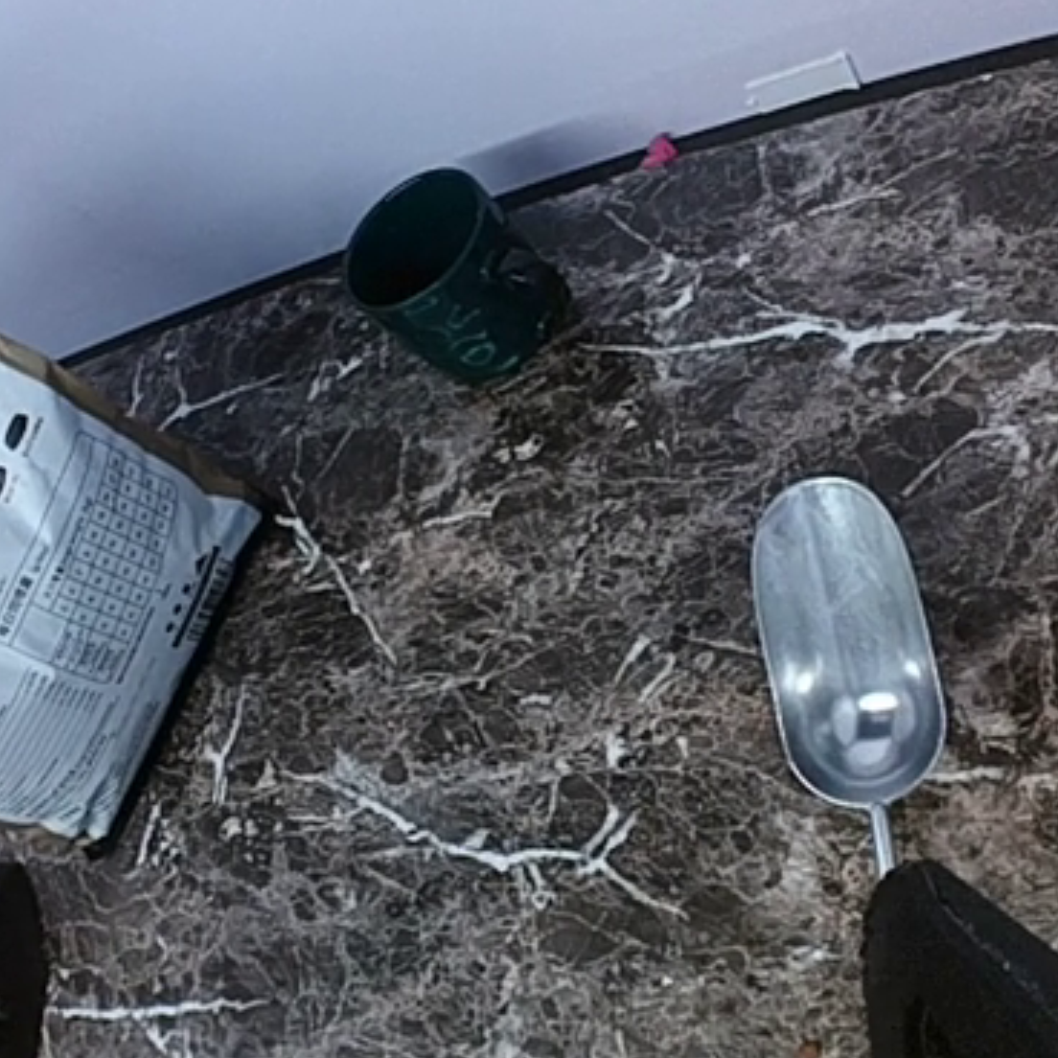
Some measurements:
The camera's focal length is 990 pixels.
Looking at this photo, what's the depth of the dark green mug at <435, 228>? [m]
I'd estimate 0.529 metres.

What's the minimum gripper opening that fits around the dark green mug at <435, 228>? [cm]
Around 7.7 centimetres, I'd say.

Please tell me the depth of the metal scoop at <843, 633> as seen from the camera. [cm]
I'd say 31.1 centimetres.

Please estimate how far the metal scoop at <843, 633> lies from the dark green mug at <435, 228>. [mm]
Roughly 316 millimetres.

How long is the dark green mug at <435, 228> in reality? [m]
0.115 metres or so.

